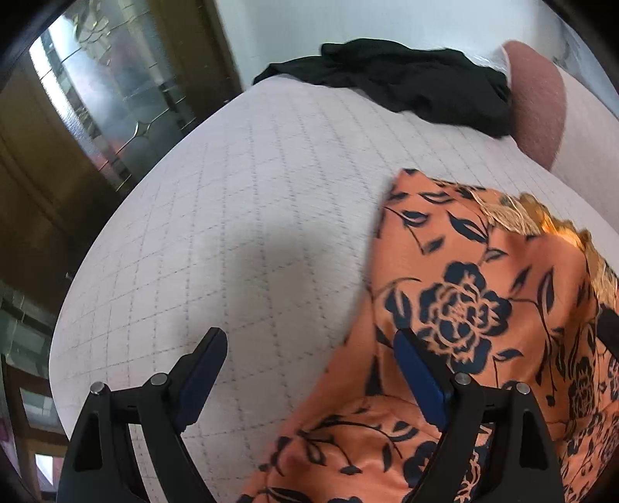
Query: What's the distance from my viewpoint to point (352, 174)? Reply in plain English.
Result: 219 mm.
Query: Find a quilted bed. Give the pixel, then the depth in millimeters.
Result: (232, 232), 202 mm
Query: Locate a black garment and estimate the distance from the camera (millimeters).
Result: (406, 81), 235 mm
